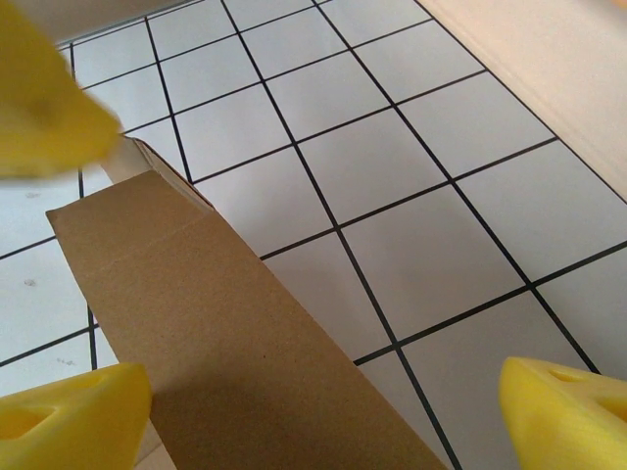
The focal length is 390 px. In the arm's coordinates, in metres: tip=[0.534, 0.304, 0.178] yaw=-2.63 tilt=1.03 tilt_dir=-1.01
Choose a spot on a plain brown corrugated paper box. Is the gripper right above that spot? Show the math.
Plain brown corrugated paper box: at (256, 391)
Spot straight below the gripper: (323, 385)
Gap right in the image ≈ -0.017 m
Gap up in the image ≈ -0.001 m
Image right, in the arm's axes = (cos(yaw), sin(yaw)) = (cos(-2.63), sin(-2.63)) = (-0.872, -0.490)
Image up, in the arm's axes = (-sin(yaw), cos(yaw)) = (0.490, -0.872)
Move = gap right * image right + gap up * image up = -0.017 * (-0.872, -0.490) + (-0.001) * (0.490, -0.872) = (0.014, 0.009) m
New position = tip + move = (0.534, 0.304) + (0.014, 0.009) = (0.548, 0.313) m
Distance to move = sqrt(0.014^2 + 0.009^2) = 0.017 m
Lined up (within 0.02 m)? 0.017 < 0.02, so yes
